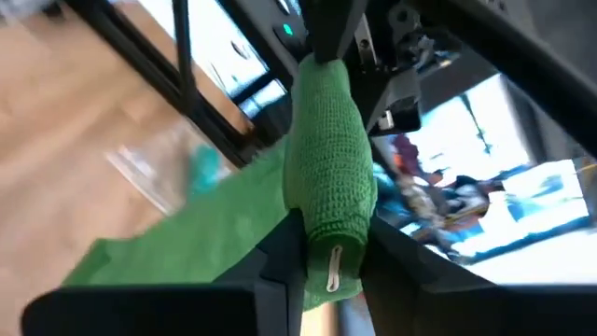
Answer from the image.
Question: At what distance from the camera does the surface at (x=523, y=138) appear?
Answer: 319 cm

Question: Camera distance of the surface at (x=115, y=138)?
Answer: 41 cm

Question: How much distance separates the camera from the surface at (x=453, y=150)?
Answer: 336 cm

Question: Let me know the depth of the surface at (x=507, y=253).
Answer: 344 cm

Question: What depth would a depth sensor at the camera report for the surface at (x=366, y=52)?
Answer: 20 cm

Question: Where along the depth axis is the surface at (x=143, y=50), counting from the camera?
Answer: 53 cm

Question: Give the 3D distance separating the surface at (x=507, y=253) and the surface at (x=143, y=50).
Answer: 409 cm

